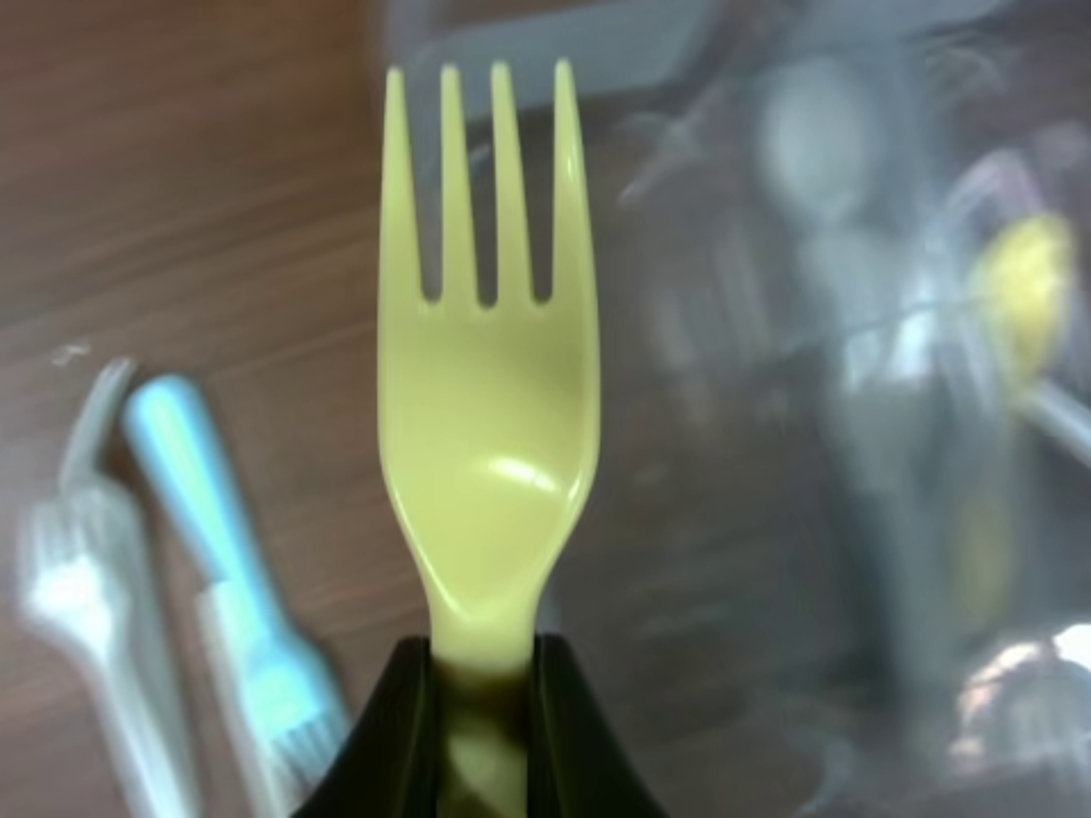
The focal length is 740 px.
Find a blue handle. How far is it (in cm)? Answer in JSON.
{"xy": [178, 446], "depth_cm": 26.9}
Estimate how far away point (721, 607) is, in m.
0.285
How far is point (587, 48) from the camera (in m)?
0.293
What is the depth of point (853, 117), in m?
0.301
